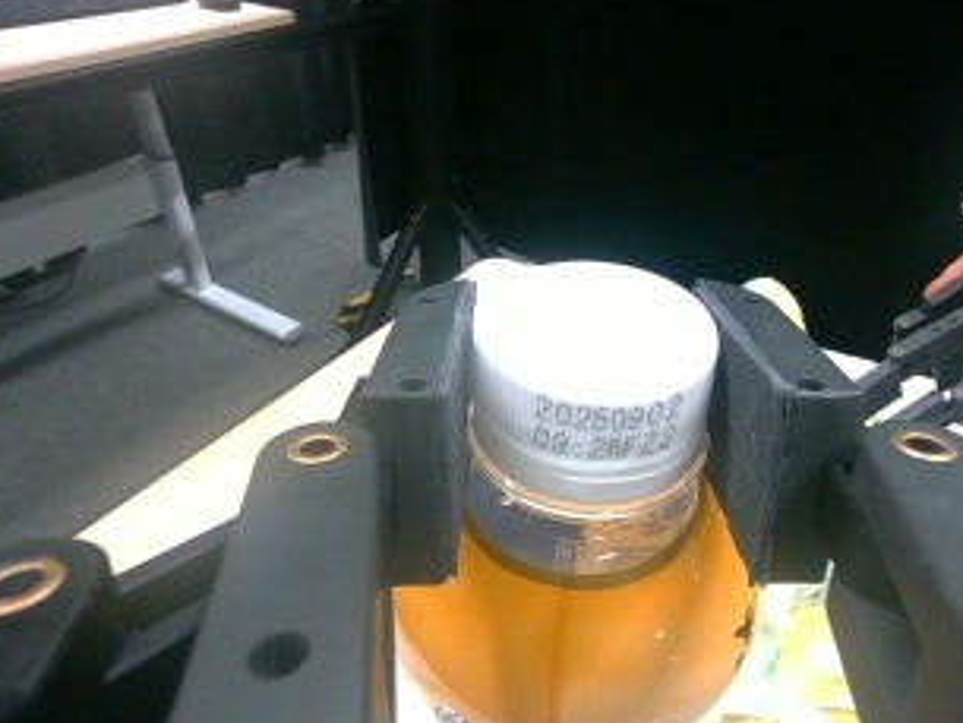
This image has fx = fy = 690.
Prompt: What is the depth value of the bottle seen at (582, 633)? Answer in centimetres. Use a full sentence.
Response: The z-distance from the camera to the bottle seen at (582, 633) is 9.7 centimetres.

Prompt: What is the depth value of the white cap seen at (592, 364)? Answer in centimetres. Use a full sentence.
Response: The z-distance from the camera to the white cap seen at (592, 364) is 9.1 centimetres.

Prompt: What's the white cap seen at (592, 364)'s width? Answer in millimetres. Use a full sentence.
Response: The real width of the white cap seen at (592, 364) is roughly 32 millimetres.

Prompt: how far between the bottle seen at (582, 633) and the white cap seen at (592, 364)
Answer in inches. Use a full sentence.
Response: The white cap seen at (592, 364) lies at a distance from the bottle seen at (582, 633) of about 1.5 inches.

